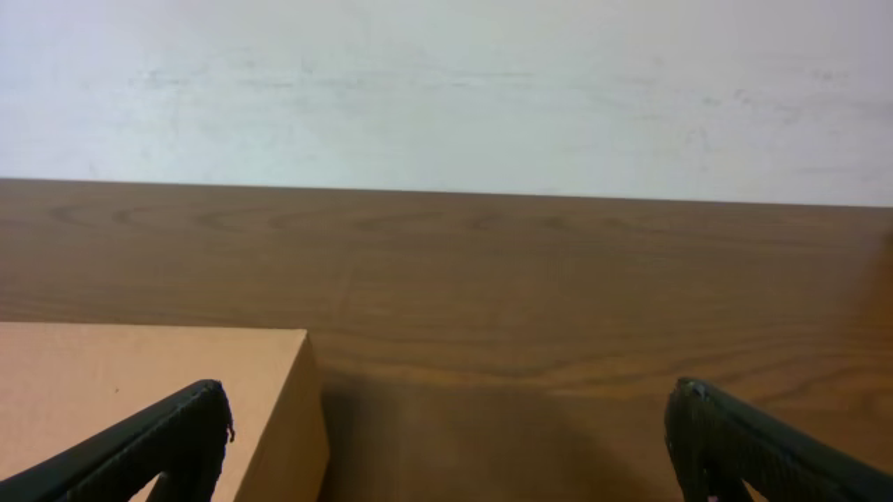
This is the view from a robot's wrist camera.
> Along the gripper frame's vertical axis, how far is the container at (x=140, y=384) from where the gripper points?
down 6.7 cm
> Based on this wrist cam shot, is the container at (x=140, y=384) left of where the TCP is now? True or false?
true
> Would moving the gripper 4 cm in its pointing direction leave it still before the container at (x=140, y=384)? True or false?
true
